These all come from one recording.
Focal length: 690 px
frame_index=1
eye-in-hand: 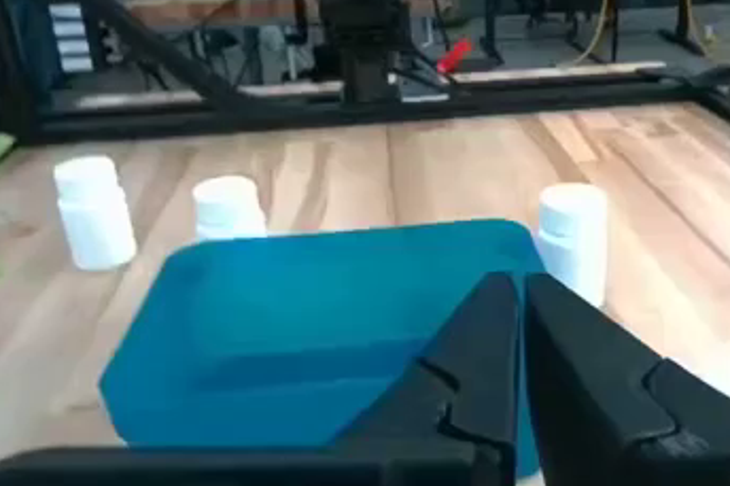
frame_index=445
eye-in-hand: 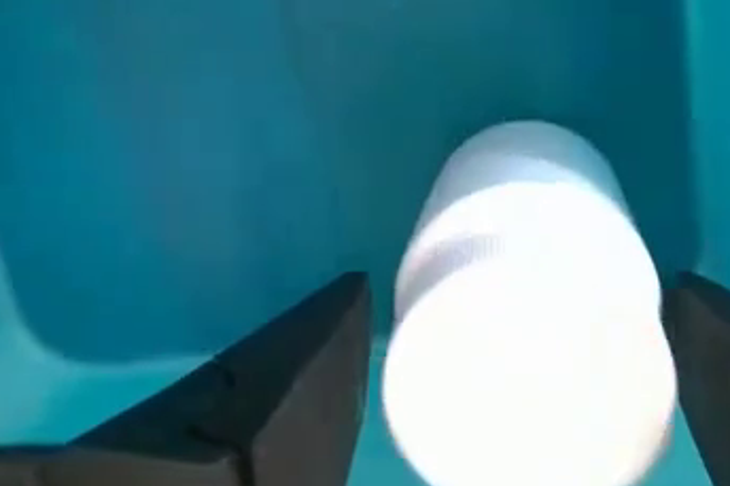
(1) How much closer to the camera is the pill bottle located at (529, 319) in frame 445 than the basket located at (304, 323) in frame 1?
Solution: 10.1 inches
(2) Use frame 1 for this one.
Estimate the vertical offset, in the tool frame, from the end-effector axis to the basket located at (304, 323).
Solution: 4.8 inches down
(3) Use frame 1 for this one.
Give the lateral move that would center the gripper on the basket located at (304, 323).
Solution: 3.5 inches to the left
